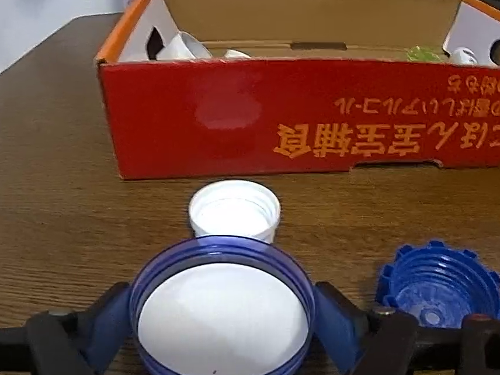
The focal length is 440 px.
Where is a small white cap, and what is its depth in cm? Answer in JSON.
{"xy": [233, 211], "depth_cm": 19.6}
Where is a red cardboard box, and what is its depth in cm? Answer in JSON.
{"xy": [343, 127], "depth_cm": 22.5}
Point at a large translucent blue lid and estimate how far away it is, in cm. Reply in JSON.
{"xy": [221, 314], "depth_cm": 14.7}
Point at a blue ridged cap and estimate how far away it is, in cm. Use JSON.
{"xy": [440, 291], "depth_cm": 16.0}
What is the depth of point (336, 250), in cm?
19.7
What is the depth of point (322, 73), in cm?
20.4
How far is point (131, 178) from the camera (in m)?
0.243
